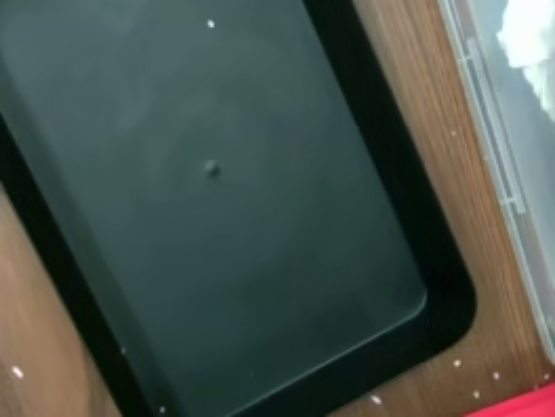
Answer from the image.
The z-distance from the camera to the spot at pixel column 539, row 331 is 40 cm.
A straight line from the spot at pixel column 223, row 53 to the spot at pixel column 539, row 331 would be 24 cm long.
The z-distance from the camera to the spot at pixel column 402, row 108 is 38 cm.
The distance of the spot at pixel column 244, row 331 from the spot at pixel column 291, row 171 is about 9 cm.
The z-distance from the camera to the spot at pixel column 291, row 171 is 37 cm.
The range from the camera to the spot at pixel column 484, row 135 is 39 cm.
The depth of the spot at pixel column 402, row 81 is 38 cm.
The straight-line distance between the spot at pixel column 484, row 135 and the spot at pixel column 402, row 81 is 6 cm.
